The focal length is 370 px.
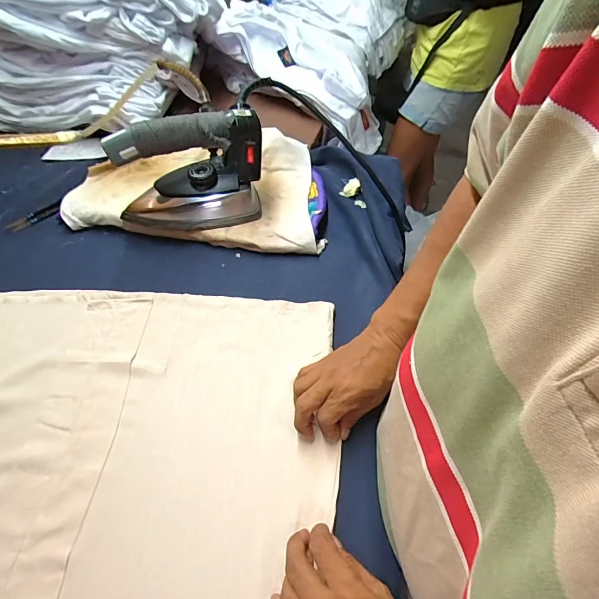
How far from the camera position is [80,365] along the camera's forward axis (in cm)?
42.2

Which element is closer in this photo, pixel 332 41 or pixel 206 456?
pixel 206 456

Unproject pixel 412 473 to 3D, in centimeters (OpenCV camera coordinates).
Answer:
(8.1, 12.4, 26.6)

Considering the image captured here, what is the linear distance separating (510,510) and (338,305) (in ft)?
1.05

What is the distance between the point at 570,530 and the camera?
13.9 centimetres

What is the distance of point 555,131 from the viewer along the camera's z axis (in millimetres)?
173

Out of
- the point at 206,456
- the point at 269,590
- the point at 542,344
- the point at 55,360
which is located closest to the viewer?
the point at 542,344

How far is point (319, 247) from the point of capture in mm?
539

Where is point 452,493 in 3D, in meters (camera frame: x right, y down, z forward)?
(0.094, 0.119, 0.228)

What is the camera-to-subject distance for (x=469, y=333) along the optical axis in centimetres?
21.2

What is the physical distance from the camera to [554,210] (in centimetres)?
17.0

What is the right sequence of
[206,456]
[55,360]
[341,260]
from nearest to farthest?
[206,456], [55,360], [341,260]

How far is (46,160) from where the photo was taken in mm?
682

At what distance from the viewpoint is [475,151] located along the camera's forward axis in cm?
31.8

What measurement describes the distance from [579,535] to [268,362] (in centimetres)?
32.3

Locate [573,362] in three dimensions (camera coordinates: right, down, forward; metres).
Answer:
(0.108, 0.025, 0.147)

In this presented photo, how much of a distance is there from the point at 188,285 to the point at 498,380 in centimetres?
40.0

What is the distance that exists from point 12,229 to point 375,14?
103.6 centimetres

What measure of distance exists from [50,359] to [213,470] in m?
0.24

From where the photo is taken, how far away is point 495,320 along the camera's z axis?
19.3 centimetres

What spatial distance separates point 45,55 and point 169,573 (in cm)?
81.0

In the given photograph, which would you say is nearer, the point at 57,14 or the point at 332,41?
the point at 57,14

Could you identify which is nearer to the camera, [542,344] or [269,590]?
[542,344]
